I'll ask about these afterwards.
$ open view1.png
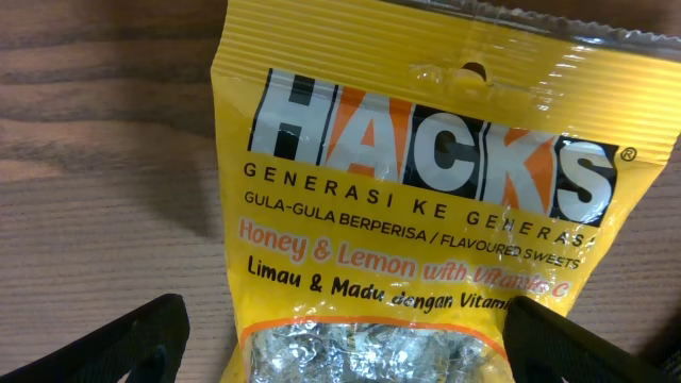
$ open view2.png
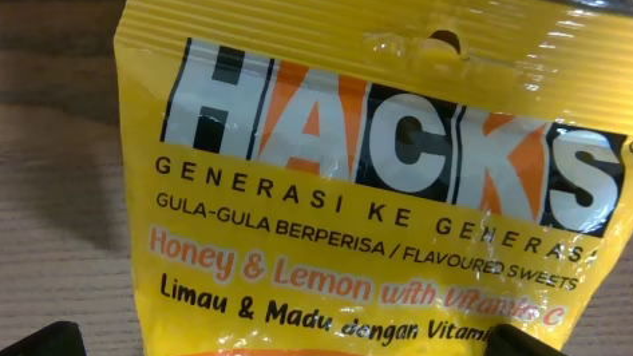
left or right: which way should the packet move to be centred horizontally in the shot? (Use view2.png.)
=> left
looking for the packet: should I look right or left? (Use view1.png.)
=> right
